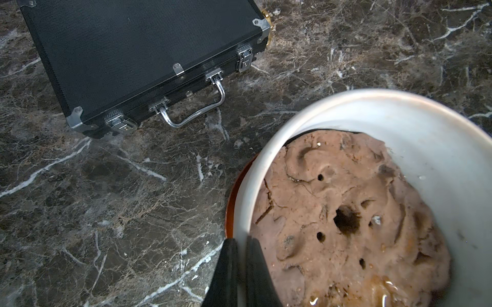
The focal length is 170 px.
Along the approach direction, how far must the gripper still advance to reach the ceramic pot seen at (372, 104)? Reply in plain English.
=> Close to 5.9 cm.
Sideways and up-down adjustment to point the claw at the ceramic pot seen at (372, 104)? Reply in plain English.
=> Slide 9.2 cm to the right and 6.0 cm up.
